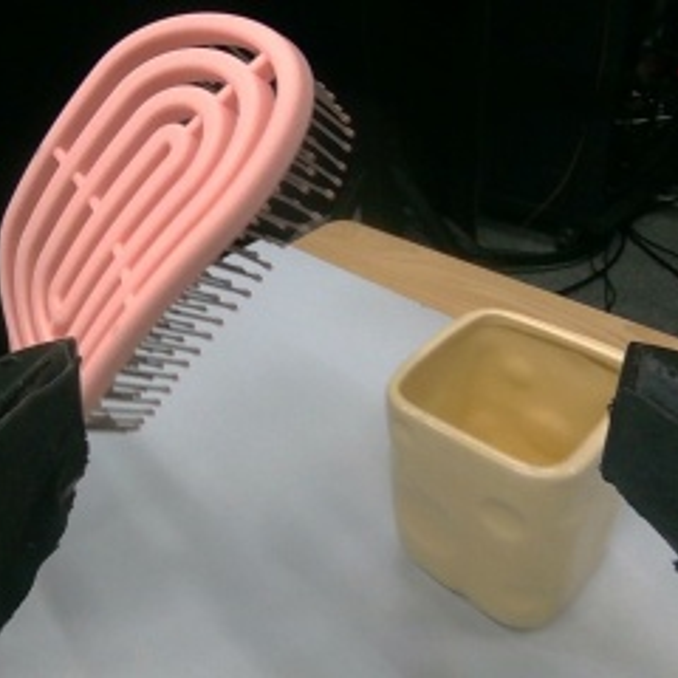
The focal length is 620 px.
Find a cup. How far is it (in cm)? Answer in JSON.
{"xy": [504, 459], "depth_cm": 21.5}
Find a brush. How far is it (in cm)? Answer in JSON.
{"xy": [151, 213], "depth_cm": 14.0}
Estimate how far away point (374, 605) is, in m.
0.295
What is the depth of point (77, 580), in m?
0.333
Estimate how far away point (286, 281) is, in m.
0.543
